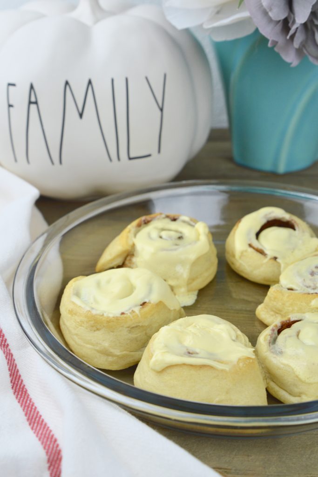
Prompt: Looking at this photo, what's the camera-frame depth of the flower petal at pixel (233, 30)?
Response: 642 millimeters

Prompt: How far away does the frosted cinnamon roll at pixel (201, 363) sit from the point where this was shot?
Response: 461 millimeters

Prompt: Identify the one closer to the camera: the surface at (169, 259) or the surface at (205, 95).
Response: the surface at (169, 259)

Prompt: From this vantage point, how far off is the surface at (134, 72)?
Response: 632 millimeters

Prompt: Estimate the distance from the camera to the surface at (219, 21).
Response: 625 millimeters

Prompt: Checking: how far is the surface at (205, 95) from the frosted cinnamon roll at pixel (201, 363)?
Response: 294 millimeters

